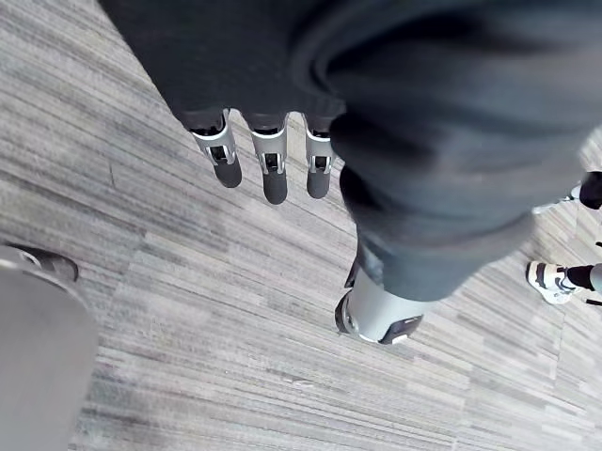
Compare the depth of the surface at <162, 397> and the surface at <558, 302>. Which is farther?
My answer is the surface at <558, 302>.
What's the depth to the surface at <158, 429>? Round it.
Around 52 centimetres.
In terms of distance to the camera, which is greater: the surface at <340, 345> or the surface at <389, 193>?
It's the surface at <340, 345>.
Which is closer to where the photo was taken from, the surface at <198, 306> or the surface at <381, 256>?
The surface at <381, 256> sits closer.
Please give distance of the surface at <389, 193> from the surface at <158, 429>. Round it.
I get 65 centimetres.
